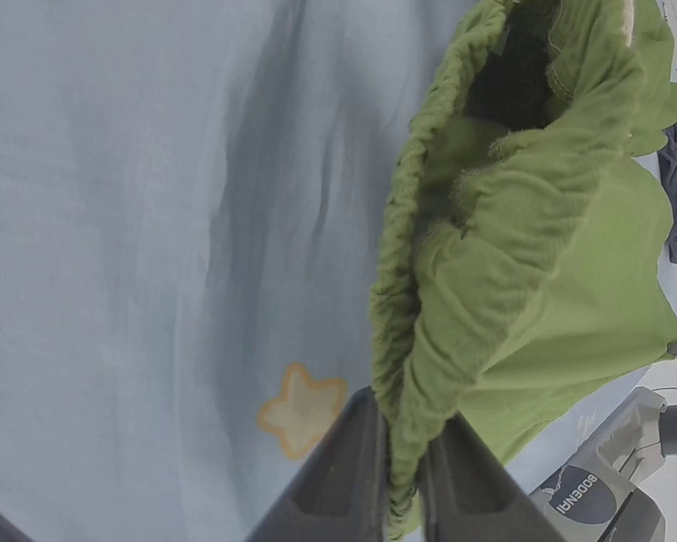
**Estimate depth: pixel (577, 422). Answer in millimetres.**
254

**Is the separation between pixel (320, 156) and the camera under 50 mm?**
no

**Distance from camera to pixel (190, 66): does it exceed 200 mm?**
no

